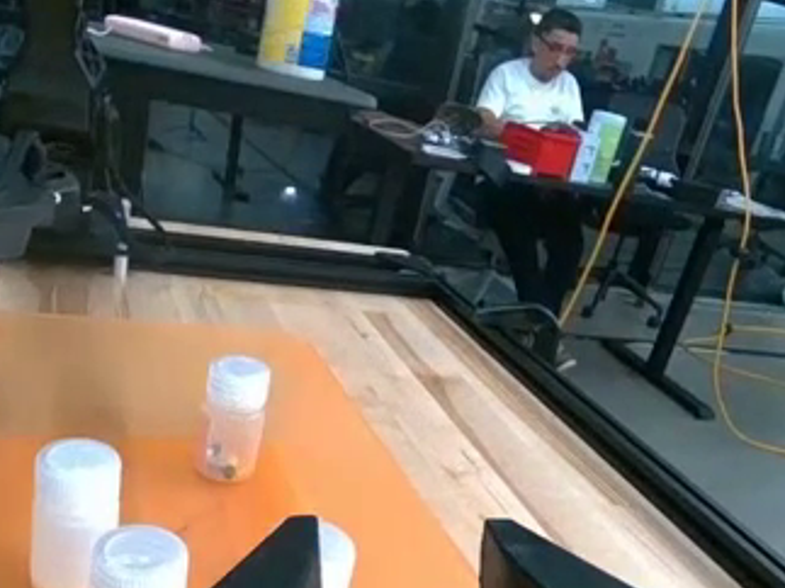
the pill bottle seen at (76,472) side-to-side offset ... Left by 0.108 meters
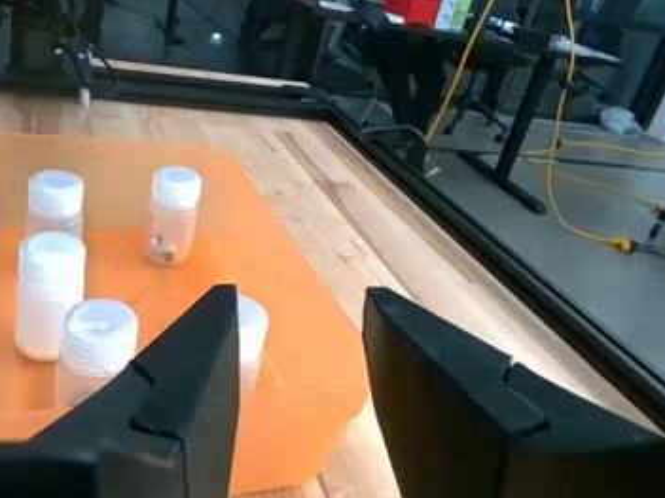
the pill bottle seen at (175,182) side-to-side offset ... Left by 0.061 meters
